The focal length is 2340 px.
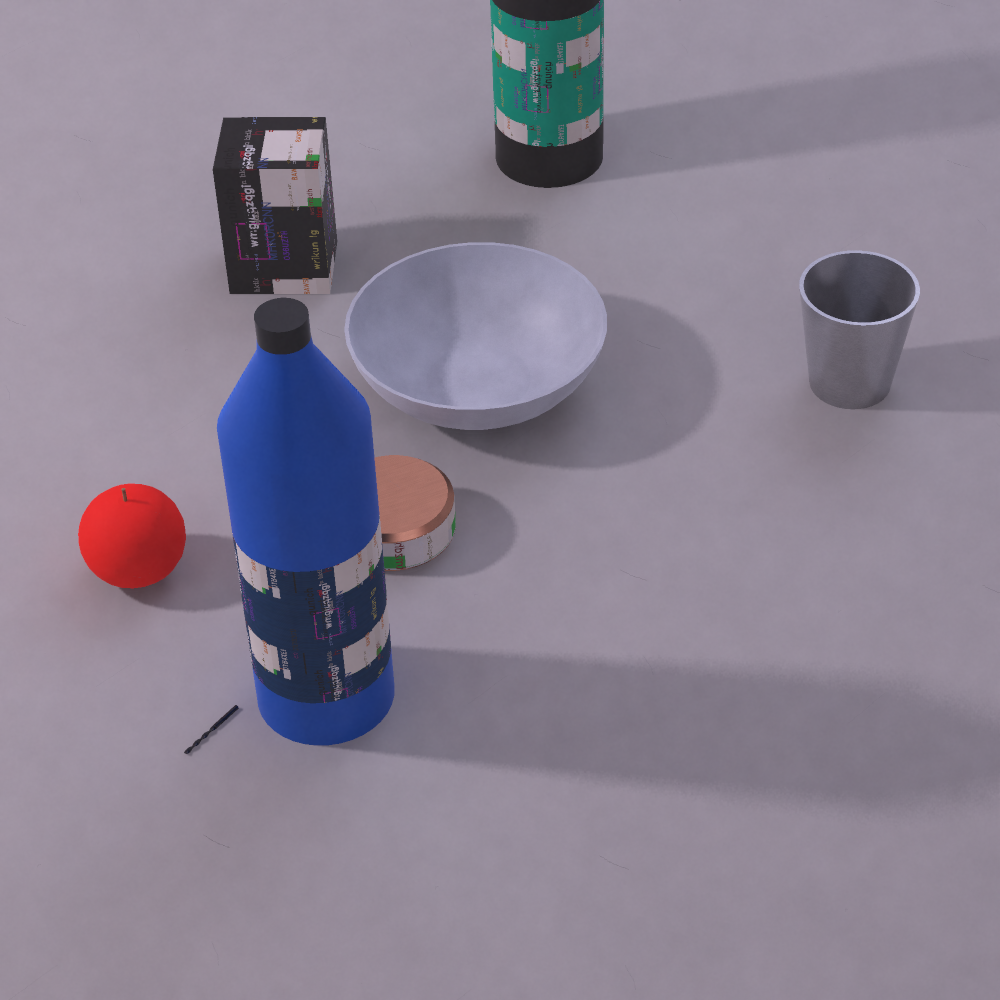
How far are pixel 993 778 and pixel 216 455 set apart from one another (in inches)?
23.20

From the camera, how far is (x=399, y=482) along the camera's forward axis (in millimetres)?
1587

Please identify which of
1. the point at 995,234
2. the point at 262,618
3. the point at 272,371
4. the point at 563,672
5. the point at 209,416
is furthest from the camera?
the point at 995,234

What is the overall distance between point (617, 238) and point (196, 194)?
13.55 inches

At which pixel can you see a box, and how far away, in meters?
(276, 205), 1.735 meters

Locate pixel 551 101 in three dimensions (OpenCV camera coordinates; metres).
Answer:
(0.040, -0.311, 1.826)

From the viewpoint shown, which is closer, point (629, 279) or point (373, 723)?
point (373, 723)

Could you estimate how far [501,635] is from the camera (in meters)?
1.530

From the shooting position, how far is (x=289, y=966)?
1347 mm

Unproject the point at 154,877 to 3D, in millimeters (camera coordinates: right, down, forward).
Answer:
(-206, 225, 1396)

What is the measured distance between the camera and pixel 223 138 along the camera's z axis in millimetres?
1741

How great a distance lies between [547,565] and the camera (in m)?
1.575

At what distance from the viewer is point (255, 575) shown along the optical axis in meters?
1.376

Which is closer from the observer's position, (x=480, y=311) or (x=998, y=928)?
(x=998, y=928)

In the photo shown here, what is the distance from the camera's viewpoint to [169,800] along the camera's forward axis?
4.718 feet

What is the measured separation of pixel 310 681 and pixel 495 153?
2.108 ft

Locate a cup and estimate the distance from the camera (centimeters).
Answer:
(855,348), 163.0 centimeters

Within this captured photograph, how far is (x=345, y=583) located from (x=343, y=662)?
65 millimetres

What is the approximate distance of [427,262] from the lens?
68.40 inches
